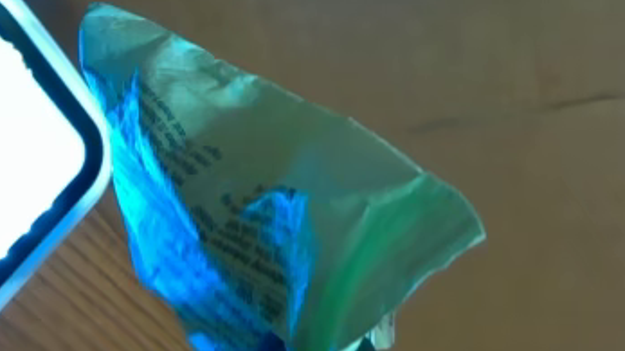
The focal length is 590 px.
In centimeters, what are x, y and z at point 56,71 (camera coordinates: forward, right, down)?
(18.0, -7.9, -3.2)

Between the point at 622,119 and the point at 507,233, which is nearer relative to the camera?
the point at 622,119

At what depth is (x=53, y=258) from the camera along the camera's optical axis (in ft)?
0.910

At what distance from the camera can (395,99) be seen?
264 millimetres

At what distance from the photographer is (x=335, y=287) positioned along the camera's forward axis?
85 millimetres

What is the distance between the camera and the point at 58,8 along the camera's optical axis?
0.859 ft

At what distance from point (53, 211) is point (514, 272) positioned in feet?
0.810

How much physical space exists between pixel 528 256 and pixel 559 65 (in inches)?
4.81

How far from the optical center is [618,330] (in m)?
0.346

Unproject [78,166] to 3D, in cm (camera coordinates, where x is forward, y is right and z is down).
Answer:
(19.0, -7.5, -0.3)

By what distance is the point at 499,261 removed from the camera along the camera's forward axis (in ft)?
1.070

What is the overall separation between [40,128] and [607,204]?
0.250 m

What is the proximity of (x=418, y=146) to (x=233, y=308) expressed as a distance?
0.194 meters

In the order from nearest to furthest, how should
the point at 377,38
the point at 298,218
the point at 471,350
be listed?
the point at 298,218
the point at 377,38
the point at 471,350

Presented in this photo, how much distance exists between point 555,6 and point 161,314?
26.2cm

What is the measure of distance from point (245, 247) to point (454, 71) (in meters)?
0.176

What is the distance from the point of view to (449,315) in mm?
370

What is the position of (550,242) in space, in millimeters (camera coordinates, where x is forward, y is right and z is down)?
(307, 126, 35)

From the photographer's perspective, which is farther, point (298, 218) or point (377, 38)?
point (377, 38)

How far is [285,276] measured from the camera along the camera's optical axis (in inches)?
3.63

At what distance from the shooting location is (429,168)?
0.944 ft

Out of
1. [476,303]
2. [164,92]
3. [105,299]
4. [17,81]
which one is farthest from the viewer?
[476,303]
